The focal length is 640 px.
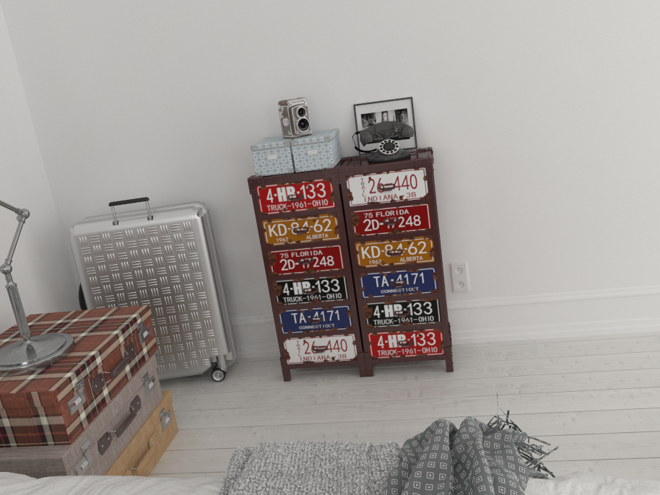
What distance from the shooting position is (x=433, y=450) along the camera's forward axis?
120 centimetres

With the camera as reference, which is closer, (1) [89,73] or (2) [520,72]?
(2) [520,72]

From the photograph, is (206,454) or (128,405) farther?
(206,454)

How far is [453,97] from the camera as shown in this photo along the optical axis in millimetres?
2685

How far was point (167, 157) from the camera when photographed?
2.96 m

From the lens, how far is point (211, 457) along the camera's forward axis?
240cm

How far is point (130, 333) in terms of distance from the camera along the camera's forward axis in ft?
7.55

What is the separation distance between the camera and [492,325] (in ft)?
9.69

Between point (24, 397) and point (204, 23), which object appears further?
point (204, 23)

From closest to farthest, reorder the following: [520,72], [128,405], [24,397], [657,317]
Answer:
[24,397] < [128,405] < [520,72] < [657,317]

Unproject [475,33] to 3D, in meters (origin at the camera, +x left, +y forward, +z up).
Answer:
(-0.59, 2.60, 0.87)

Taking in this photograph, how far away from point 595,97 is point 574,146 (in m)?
0.21

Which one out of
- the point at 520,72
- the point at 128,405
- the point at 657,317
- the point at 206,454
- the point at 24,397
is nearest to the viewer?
the point at 24,397

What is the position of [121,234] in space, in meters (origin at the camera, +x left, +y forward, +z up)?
(0.90, 2.77, 0.06)

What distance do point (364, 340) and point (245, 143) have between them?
102 cm

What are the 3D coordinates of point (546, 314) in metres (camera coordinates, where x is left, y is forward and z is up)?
(-0.99, 2.90, -0.31)

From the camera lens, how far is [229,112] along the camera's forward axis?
2.85 meters

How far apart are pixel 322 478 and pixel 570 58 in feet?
6.71

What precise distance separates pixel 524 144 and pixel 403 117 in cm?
53

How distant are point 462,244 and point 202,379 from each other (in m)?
1.36

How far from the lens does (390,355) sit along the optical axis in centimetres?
277

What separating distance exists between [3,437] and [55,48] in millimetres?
1760

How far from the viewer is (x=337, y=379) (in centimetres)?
284
